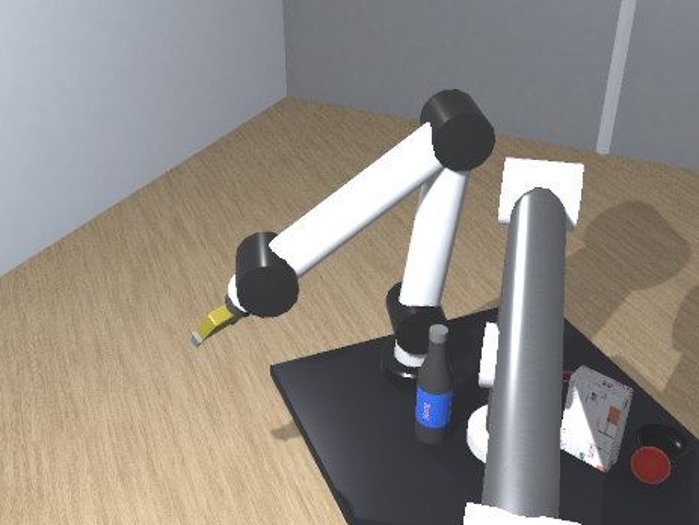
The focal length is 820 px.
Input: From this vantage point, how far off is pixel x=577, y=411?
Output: about 4.5 ft
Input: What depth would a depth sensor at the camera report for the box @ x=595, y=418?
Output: about 4.5 ft
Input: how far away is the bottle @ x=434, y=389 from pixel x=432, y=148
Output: about 1.3 ft
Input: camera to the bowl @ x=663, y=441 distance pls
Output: about 4.8 ft
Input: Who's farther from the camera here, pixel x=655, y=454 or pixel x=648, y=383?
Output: pixel x=648, y=383
